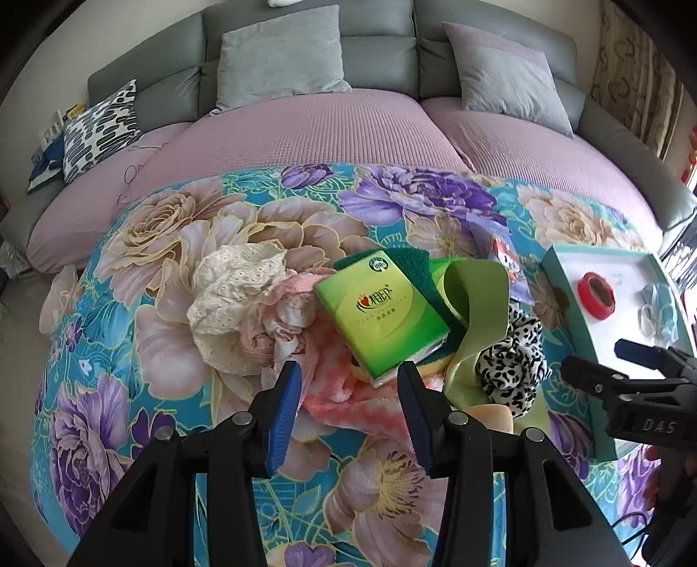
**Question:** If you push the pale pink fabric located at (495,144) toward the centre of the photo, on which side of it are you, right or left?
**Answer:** Right

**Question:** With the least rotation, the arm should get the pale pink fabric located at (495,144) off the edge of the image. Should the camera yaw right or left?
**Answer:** Left

